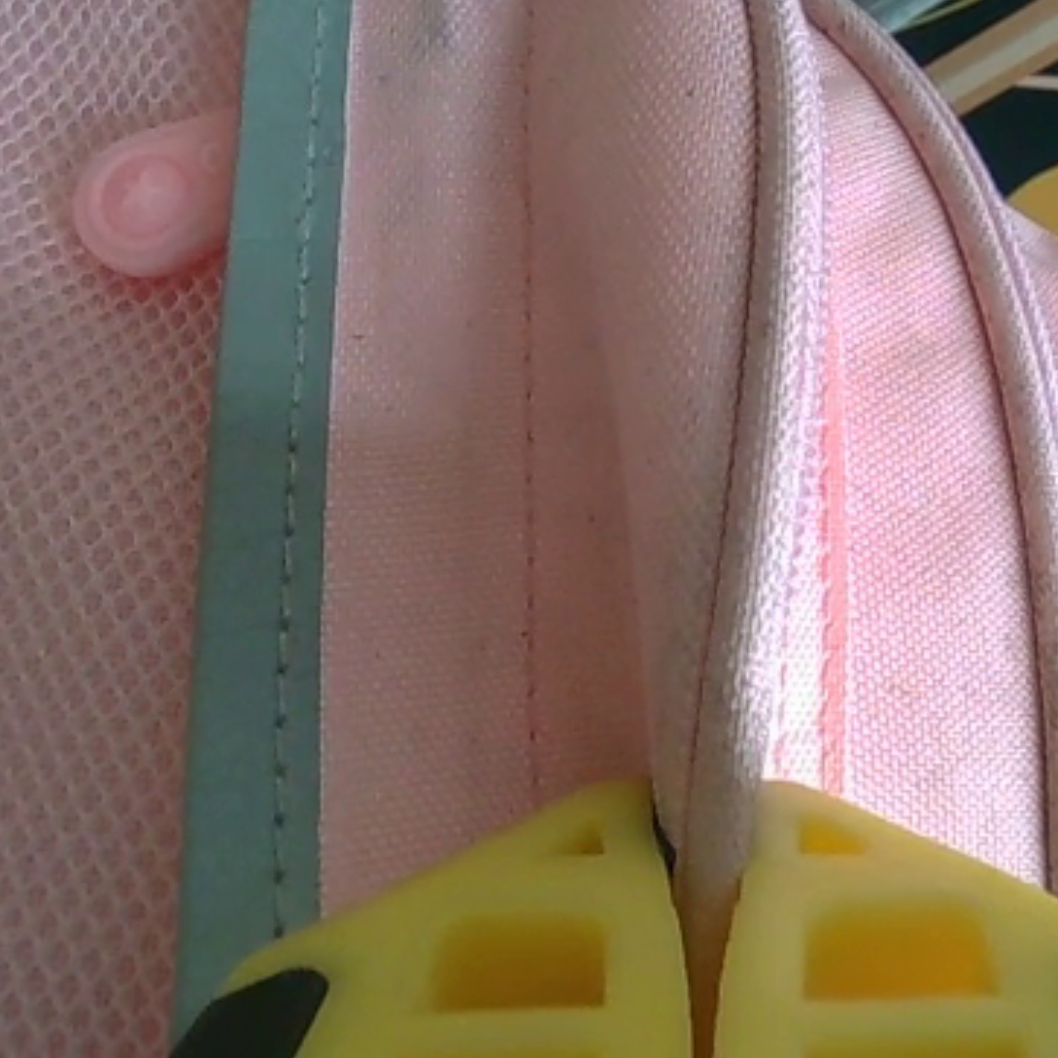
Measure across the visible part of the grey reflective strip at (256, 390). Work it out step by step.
True span: about 1.2 cm
Endpoints: (216, 388), (329, 394)
Span in the image = sqrt((329 - 216)^2 + (394 - 388)^2) = 113 px
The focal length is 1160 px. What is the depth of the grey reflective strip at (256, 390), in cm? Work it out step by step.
Distance from the camera = focal length * true span / span in the image = 1160 * 1.2 / 113 = 12.3 cm
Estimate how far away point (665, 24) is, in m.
0.114
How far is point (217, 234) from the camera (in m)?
0.128
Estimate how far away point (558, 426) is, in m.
0.117
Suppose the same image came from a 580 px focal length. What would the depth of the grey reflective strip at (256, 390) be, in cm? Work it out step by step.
Distance from the camera = focal length * true span / span in the image = 580 * 1.2 / 113 = 6.2 cm
